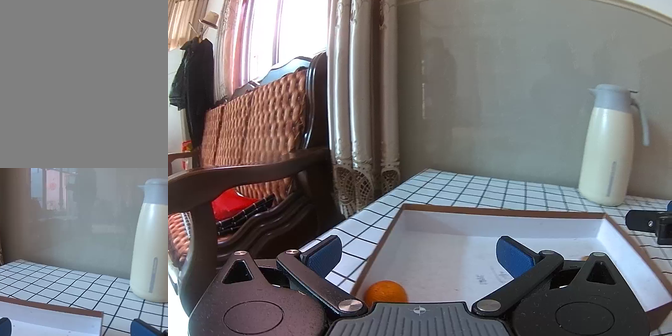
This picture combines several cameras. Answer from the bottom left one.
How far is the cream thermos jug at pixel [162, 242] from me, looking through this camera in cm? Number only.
36.7
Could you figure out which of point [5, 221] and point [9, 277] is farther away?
point [5, 221]
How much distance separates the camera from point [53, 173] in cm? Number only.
59.1
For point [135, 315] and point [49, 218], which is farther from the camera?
point [49, 218]
